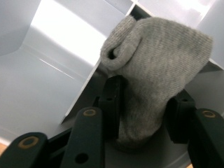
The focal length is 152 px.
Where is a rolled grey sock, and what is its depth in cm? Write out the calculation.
Pixel: (155, 66)
Opposite edges: (102, 45), (172, 97)
Size in the image = sqrt((172 - 102)^2 + (97 - 45)^2) = 87 px
Real size: about 4.4 cm
Distance from the camera = focal length * real size / size in the image = 152 * 4.4 / 87 = 7.7 cm
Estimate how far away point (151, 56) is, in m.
0.075
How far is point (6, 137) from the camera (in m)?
0.065
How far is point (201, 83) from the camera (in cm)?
9.1
